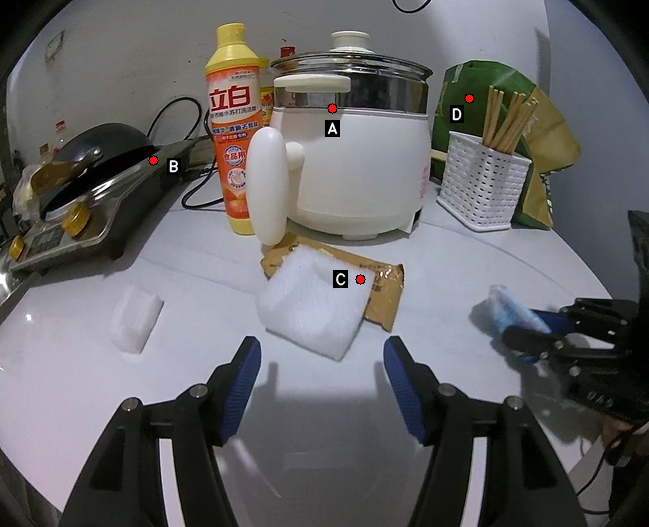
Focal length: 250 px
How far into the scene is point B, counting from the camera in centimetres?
30.2
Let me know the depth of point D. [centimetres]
26.9
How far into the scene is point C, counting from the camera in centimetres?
16.4
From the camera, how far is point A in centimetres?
16.6
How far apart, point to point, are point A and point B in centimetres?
31.4
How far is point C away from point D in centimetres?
37.4
